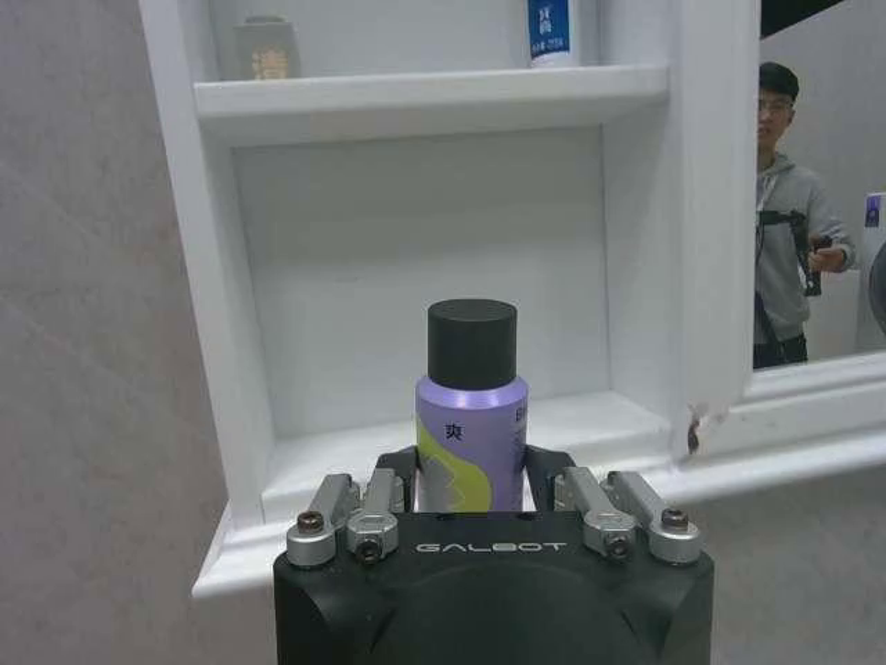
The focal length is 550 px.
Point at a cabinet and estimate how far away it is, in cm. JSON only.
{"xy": [431, 97], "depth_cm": 29.3}
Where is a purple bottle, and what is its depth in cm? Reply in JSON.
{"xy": [471, 417], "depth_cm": 19.6}
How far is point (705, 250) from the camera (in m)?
0.319
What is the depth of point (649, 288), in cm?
36.2
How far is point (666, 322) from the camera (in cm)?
34.8
